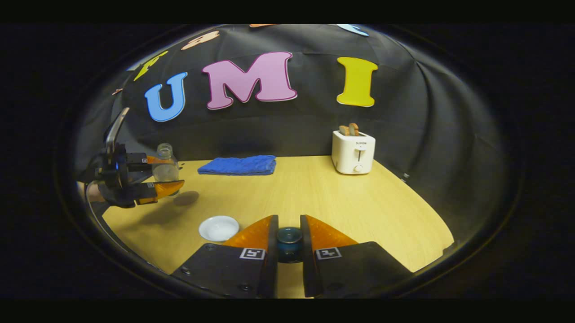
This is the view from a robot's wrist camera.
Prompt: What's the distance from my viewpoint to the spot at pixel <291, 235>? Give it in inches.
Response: 4.3

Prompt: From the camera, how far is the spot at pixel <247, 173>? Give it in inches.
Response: 19.1

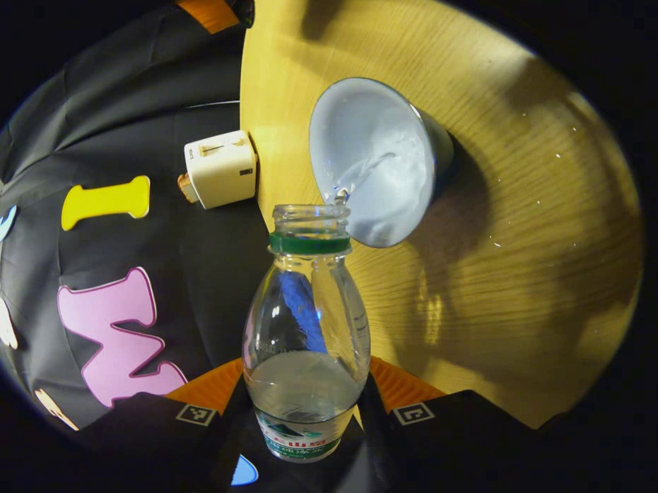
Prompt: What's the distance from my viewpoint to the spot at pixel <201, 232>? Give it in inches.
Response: 20.9

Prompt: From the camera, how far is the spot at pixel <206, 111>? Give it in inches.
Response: 23.4

